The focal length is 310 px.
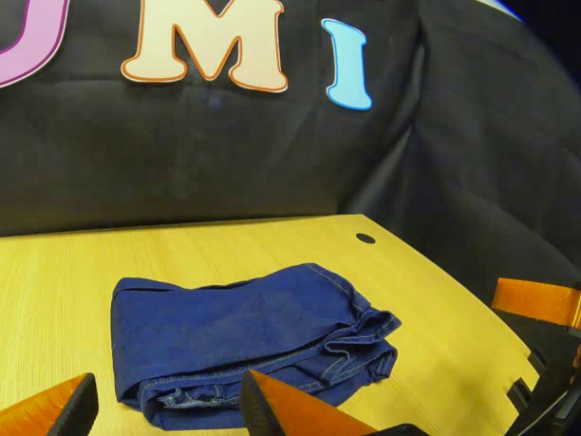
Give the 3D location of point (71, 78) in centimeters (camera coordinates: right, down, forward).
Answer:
(-30.8, -27.3, 34.4)

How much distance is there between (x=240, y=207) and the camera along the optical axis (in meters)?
0.665

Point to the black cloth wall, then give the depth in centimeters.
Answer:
(137, 155), 47.7 centimeters

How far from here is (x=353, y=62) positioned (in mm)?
682

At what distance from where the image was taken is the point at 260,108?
1.901ft

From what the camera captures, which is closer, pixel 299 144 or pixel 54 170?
pixel 54 170

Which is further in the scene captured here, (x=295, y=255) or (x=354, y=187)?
(x=354, y=187)

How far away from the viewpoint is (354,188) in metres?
0.863

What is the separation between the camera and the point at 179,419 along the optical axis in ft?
0.731

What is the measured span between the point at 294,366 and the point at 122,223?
0.445m

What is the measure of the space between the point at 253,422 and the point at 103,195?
1.690 ft

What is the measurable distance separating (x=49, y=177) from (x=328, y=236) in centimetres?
61.4

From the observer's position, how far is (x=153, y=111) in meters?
0.456

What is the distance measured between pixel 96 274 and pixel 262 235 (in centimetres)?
36.0

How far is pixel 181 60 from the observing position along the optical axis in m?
0.441

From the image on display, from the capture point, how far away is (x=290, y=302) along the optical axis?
0.344 meters

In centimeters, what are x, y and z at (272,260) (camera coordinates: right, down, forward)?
(-3.2, 9.1, 57.2)

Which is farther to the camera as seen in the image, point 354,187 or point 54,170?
point 354,187
